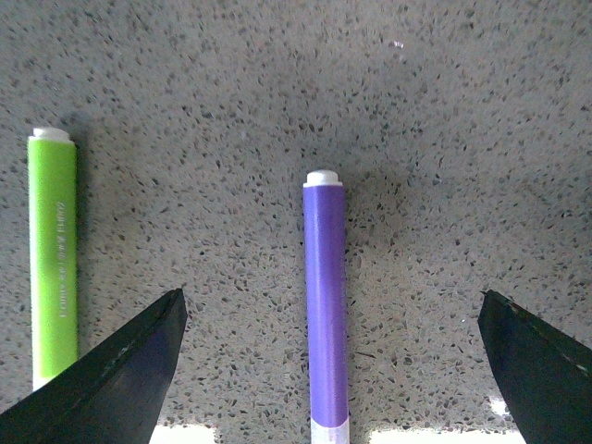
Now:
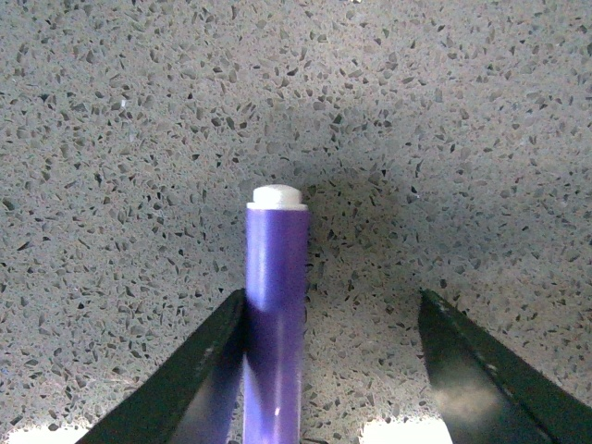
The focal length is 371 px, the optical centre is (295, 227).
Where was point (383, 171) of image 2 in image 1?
[416, 163]
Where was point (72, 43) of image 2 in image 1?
[205, 72]
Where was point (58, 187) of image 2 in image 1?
[192, 169]
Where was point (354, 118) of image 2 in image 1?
[397, 126]
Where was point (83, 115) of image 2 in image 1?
[210, 120]
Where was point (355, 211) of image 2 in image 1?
[396, 190]
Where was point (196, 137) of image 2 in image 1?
[287, 136]
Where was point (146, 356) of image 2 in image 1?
[246, 289]
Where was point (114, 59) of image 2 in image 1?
[233, 83]
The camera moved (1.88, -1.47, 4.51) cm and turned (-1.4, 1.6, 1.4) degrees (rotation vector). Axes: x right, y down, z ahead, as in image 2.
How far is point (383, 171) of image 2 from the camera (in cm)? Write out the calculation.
Match in image 1: (416, 163)
Lens distortion: small
With the camera's turn undone = (416, 163) rotated by (1.4, -1.6, -1.4) degrees = (403, 151)
Parallax in x = 403 - 383 = 20 px
Pixels from centre = 403 - 295 = 108 px
Depth = (focal length × move right - pixels from centre × move ahead) / parallax = (371 × 1.88 - 108 × 4.51) / 20 = (697.48 - 487.08) / 20 = 210.4 / 20 = 10.5 cm
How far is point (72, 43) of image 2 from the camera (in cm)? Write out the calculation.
Match in image 1: (205, 72)
Lens distortion: small
With the camera's turn undone = (205, 72) rotated by (1.4, -1.6, -1.4) degrees = (189, 62)
Parallax in x = 189 - 72 = 117 px
Pixels from centre = 189 - 295 = -106 px
Depth = (focal length × move right - pixels from centre × move ahead) / parallax = (371 × 1.88 - (-106) × 4.51) / 117 = (697.48 - (-478.06)) / 117 = 1175.54 / 117 = 10.0 cm
